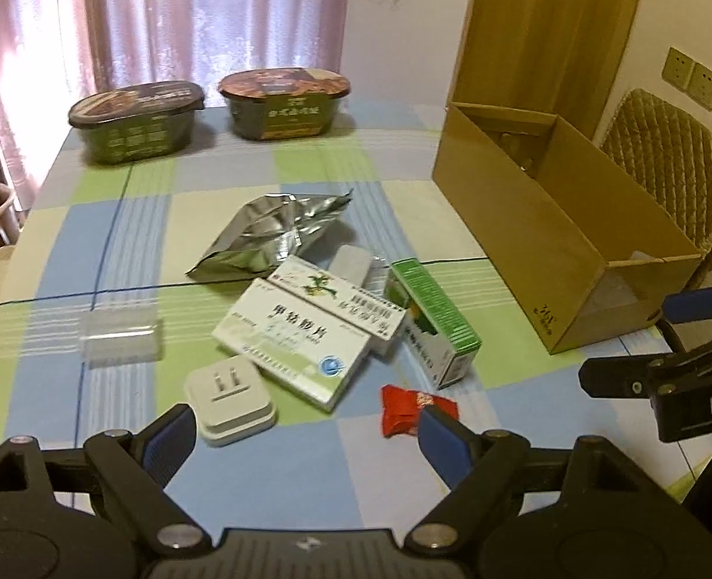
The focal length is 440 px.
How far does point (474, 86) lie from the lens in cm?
85.3

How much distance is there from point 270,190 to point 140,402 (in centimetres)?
33.6

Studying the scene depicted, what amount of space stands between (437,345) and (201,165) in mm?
431

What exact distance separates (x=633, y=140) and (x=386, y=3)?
74.9 centimetres

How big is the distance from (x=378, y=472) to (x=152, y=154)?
53.8cm

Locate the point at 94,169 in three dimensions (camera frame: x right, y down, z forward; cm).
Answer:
(-38.6, -18.6, 55.1)

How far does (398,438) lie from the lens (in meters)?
0.345

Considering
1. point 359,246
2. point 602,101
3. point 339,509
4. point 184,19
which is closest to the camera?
point 339,509

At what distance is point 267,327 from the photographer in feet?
1.199

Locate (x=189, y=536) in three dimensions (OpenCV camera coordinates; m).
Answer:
(-0.025, 0.038, 0.056)

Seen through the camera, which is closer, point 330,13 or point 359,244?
point 359,244

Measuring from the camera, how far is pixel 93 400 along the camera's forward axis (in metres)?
0.317

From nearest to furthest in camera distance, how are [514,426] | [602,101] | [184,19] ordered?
1. [514,426]
2. [602,101]
3. [184,19]

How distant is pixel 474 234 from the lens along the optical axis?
556 mm

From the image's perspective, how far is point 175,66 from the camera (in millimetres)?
1296

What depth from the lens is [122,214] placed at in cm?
49.0

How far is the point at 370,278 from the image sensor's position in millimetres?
473

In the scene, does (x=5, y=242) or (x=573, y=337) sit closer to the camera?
(x=573, y=337)

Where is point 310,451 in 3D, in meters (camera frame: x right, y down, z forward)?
(-0.034, 0.126, 0.325)

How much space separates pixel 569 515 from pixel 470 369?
0.354m

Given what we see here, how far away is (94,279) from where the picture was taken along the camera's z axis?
41.0cm

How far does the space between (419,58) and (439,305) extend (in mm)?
815
